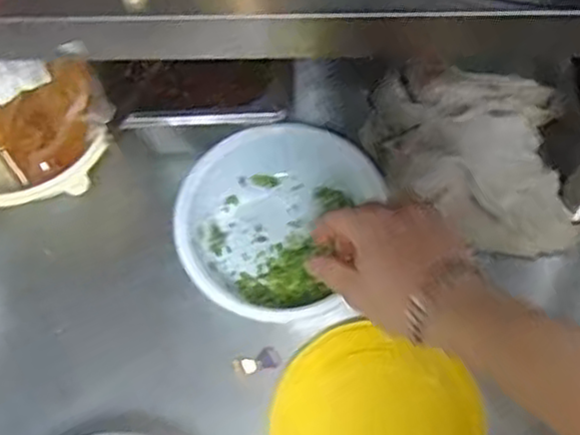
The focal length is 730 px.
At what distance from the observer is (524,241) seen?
0.619 m

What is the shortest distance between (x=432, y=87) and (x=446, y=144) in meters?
0.074

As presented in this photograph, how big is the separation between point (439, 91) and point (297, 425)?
31.3 cm

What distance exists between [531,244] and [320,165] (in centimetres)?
20.0

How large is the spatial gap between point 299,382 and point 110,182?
0.810 ft

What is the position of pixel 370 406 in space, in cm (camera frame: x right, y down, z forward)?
(6.3, 14.6, 55.6)

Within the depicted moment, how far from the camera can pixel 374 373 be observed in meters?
0.560

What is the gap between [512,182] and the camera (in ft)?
2.033

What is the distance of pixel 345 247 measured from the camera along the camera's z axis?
469 millimetres

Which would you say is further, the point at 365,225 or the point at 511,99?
the point at 511,99

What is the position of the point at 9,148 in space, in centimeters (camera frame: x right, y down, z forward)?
(-23.3, -5.7, 65.2)

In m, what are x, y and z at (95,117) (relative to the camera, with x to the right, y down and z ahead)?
(-0.151, -0.078, 0.605)

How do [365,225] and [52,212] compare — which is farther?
[52,212]

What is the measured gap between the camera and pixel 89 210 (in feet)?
2.185

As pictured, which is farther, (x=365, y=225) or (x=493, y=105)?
(x=493, y=105)

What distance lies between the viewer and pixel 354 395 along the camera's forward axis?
0.559 meters

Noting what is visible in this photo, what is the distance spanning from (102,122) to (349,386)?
0.285 meters

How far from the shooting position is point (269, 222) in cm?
64.7

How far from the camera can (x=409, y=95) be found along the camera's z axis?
676 millimetres

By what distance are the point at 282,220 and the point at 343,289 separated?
18.4 cm

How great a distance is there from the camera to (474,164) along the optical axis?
2.018 feet
